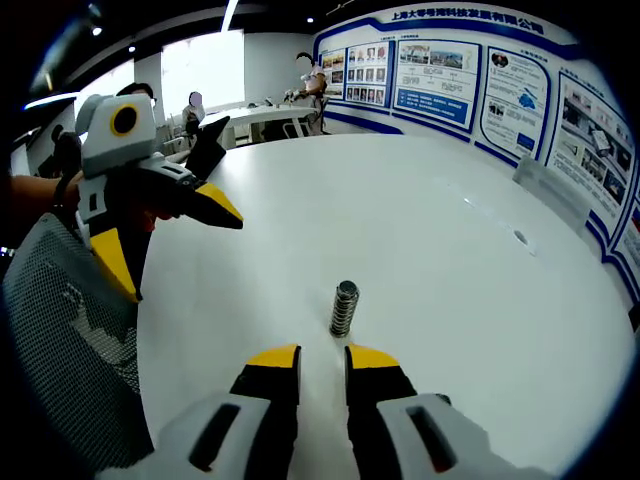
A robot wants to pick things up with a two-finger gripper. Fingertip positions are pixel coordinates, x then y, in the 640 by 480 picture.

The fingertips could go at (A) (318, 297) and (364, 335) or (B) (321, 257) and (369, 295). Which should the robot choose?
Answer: A

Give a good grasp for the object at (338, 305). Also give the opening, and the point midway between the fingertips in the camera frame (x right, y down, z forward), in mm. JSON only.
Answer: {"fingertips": [[334, 285], [352, 342]], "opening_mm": 50, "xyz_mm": [13, 47, 146]}

